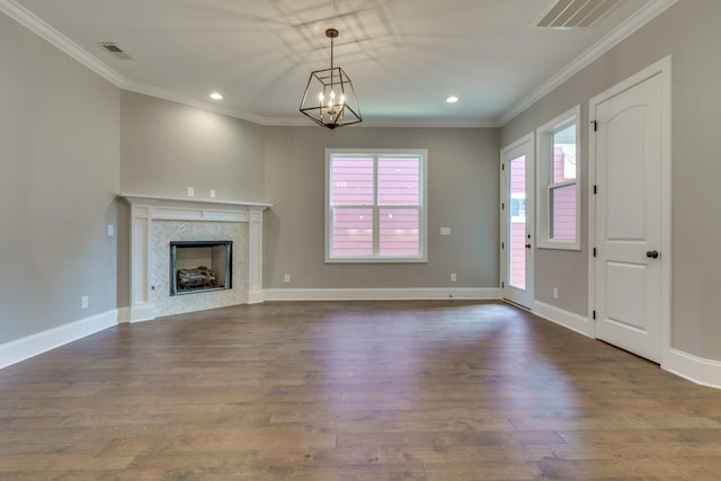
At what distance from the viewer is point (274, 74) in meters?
3.87

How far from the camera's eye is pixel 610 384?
2342 millimetres

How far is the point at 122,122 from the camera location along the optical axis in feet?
13.3

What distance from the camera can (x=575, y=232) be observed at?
3.71 m

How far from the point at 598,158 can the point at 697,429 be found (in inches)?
95.7

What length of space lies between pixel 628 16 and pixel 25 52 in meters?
5.14

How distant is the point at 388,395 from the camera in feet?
7.16

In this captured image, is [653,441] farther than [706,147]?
No

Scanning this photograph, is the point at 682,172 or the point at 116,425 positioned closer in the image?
the point at 116,425

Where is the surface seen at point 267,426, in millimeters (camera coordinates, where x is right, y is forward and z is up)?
(-510, 1833, -1020)

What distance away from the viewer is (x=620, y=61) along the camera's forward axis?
304 cm

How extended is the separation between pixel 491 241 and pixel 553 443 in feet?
13.6

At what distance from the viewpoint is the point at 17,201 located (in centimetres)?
282

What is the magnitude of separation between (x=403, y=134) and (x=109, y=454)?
5149 millimetres

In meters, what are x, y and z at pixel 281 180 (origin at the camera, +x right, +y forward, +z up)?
(-1.29, 5.42, 0.97)

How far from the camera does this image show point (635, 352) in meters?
2.89

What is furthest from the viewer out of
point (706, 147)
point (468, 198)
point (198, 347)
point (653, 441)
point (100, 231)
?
point (468, 198)

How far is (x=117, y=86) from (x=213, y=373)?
3.66 meters

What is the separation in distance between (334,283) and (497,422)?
381 centimetres

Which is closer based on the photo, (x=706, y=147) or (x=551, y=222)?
(x=706, y=147)

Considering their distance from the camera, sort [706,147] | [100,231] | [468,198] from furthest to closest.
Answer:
[468,198]
[100,231]
[706,147]

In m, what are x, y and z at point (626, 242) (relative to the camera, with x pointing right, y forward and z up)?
(2.38, 2.98, -0.02)

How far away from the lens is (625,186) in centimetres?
300
